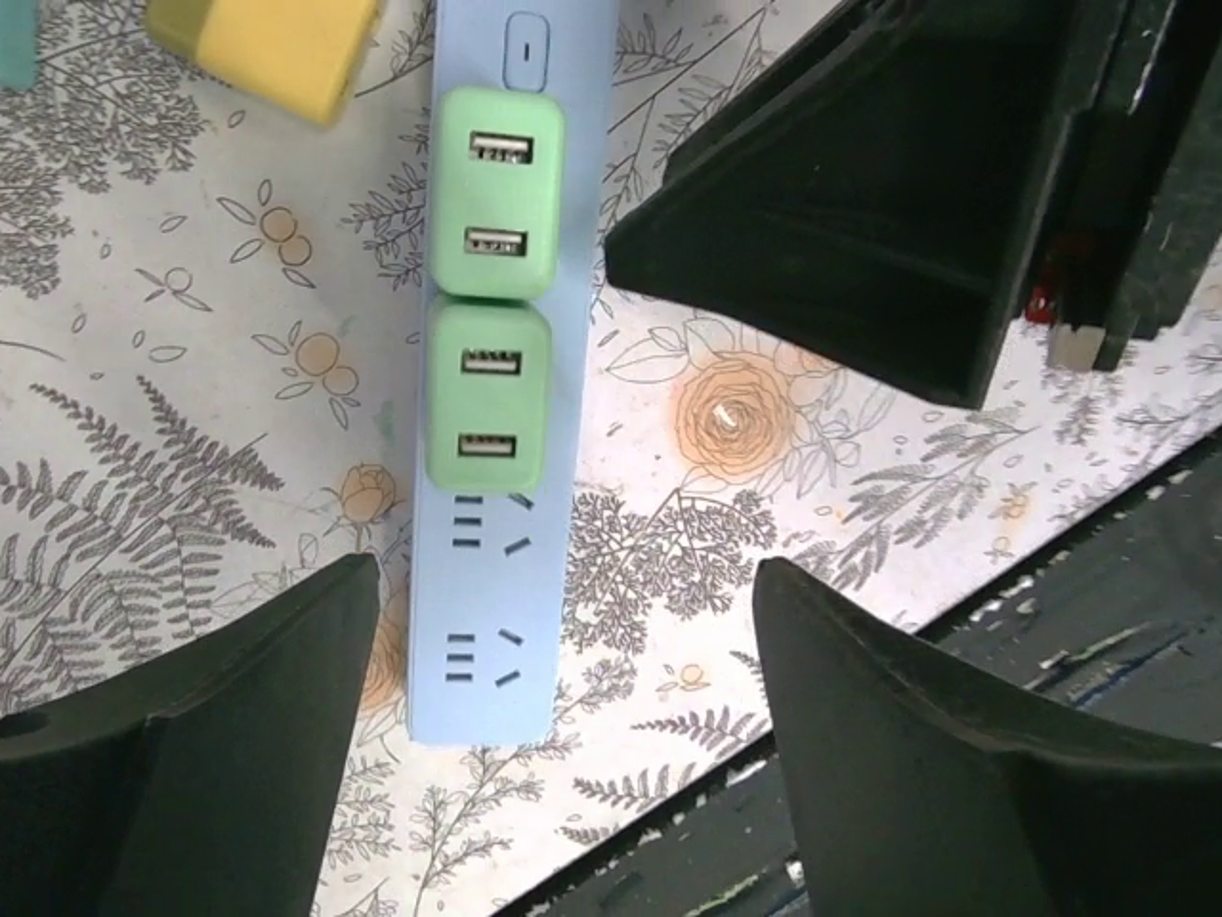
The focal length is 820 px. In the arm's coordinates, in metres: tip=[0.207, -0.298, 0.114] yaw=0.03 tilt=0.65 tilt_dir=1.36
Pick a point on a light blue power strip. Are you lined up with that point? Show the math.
Light blue power strip: at (487, 558)
Going straight down, the gripper lands at: (506, 444)
Error right in the image ~ -0.009 m
Error up in the image ~ -0.027 m
Image right, in the arm's axes = (cos(yaw), sin(yaw)) = (cos(0.03), sin(0.03)) = (1.000, 0.030)
Image up, in the arm's axes = (-sin(yaw), cos(yaw)) = (-0.030, 1.000)
Move = error right * image right + error up * image up = -0.009 * (1.000, 0.030) + (-0.027) * (-0.030, 1.000) = (-0.008, -0.027) m
Target = tip + move = (0.207, -0.298) + (-0.008, -0.027) = (0.199, -0.325) m
Distance to move = sqrt((-0.008)**2 + (-0.027)**2) = 0.028 m
Lined up (within 0.02 m)? 0.028 >= 0.02, so no
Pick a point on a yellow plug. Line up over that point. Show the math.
Yellow plug: at (279, 46)
Going straight down, the gripper lands at: (506, 444)
Error right in the image ~ -0.055 m
Error up in the image ~ 0.104 m
Image right, in the arm's axes = (cos(yaw), sin(yaw)) = (cos(0.03), sin(0.03)) = (1.000, 0.030)
Image up, in the arm's axes = (-sin(yaw), cos(yaw)) = (-0.030, 1.000)
Move = error right * image right + error up * image up = -0.055 * (1.000, 0.030) + 0.104 * (-0.030, 1.000) = (-0.058, 0.102) m
Target = tip + move = (0.207, -0.298) + (-0.058, 0.102) = (0.149, -0.196) m
Distance to move = sqrt((-0.058)**2 + 0.102**2) = 0.117 m
Lined up before moving (within 0.02 m)? 0.117 >= 0.02, so no
